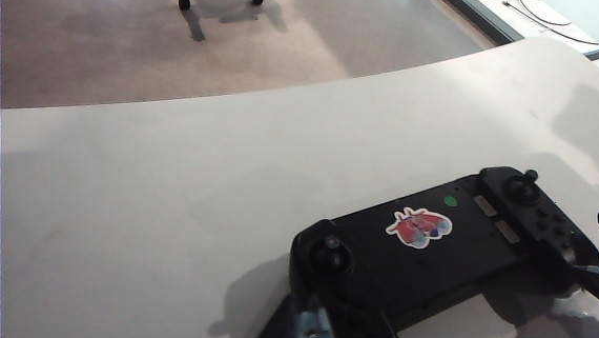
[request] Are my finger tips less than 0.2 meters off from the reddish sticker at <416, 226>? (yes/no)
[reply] No
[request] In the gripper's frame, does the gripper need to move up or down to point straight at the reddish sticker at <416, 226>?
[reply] Down
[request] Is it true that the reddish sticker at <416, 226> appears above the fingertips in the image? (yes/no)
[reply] Yes
